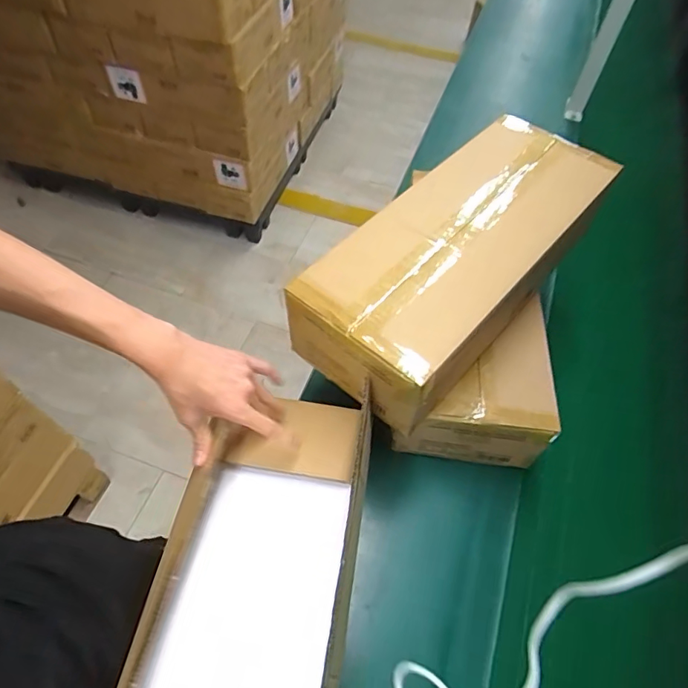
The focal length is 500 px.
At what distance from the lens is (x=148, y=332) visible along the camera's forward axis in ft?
1.546

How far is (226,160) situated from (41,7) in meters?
0.607

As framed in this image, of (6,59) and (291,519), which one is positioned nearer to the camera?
(291,519)

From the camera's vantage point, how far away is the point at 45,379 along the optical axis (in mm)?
1622

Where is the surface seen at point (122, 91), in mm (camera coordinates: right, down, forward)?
(-673, -768, 1507)

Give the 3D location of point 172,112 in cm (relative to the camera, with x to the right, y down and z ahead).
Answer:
(-53.1, -71.8, 153.7)

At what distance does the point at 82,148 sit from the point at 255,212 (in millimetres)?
610

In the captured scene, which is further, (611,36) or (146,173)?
(146,173)

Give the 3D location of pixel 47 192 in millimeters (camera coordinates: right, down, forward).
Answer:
(-1162, -592, 1938)

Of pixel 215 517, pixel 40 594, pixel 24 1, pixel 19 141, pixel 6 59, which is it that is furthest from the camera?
pixel 19 141

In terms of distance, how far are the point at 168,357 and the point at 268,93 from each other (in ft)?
4.367

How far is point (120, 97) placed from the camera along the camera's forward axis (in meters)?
1.529

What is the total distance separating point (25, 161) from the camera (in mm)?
1763

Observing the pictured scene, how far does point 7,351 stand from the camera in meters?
1.624

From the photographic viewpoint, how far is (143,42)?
52.09 inches

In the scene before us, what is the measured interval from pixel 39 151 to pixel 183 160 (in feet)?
1.808

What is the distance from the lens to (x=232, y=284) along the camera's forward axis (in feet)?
6.046

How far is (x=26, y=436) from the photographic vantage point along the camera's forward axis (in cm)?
100.0

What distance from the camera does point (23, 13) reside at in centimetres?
138.9

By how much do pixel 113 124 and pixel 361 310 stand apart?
1.454 metres

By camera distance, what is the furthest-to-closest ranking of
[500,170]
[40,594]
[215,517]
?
[500,170]
[215,517]
[40,594]

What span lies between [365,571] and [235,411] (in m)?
0.300
